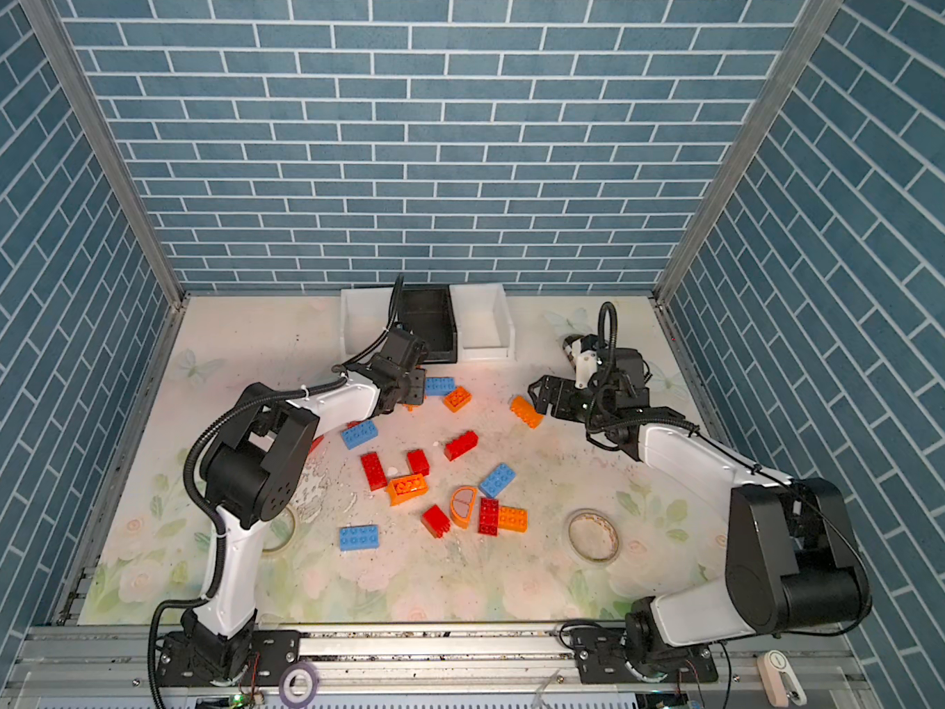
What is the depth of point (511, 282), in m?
1.254
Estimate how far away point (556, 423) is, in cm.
101.3
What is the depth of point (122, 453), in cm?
102.3
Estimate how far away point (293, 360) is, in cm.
110.2
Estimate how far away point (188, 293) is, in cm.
126.7
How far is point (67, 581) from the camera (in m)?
0.866
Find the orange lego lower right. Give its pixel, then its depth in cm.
(514, 518), 87.0 cm
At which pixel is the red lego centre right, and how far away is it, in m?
(463, 444), 0.963 m
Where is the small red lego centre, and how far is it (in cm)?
(416, 460), 93.4 cm
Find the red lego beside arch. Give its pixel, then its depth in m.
(488, 522), 0.869 m
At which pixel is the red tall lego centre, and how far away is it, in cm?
(373, 469), 92.9 cm
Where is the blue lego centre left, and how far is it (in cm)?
(354, 437), 97.6 cm
